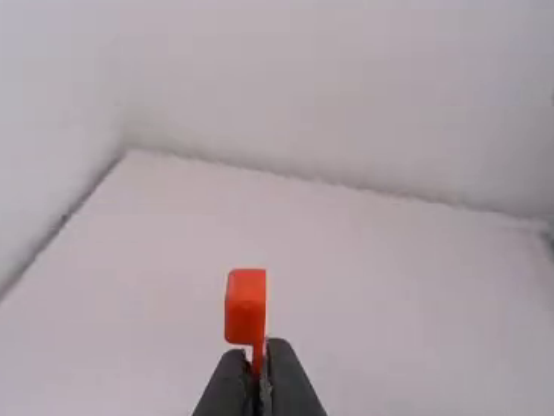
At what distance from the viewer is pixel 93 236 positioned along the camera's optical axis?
0.77 m

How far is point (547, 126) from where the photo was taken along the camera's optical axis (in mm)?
905

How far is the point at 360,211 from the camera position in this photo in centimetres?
92.5

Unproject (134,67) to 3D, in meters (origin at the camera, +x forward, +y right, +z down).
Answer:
(0.951, -0.235, -0.231)

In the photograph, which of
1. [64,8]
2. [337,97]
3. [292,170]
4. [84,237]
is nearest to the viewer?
[64,8]

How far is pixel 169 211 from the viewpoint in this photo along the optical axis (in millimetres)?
842

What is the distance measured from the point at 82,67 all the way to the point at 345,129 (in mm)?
415

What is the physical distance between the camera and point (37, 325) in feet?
2.01

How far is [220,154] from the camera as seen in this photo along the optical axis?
39.48 inches

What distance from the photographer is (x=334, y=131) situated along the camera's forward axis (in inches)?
37.66

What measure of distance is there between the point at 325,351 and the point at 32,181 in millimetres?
392

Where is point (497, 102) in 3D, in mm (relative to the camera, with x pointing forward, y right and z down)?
(899, 333, -161)

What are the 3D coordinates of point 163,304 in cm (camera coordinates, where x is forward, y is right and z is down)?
(67.3, -12.9, 10.8)

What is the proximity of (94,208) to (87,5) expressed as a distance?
27.7 cm

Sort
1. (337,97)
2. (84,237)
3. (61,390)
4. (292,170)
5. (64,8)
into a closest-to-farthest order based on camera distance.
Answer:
(61,390) → (64,8) → (84,237) → (337,97) → (292,170)

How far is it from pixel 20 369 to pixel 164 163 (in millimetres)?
473

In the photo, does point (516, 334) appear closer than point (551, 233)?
Yes

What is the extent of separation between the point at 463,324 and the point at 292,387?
68.8cm

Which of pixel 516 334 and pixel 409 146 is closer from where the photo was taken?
pixel 516 334

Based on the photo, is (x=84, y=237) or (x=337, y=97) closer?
(x=84, y=237)

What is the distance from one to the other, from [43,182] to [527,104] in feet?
2.30

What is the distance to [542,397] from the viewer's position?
0.64 metres

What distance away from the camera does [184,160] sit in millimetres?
995
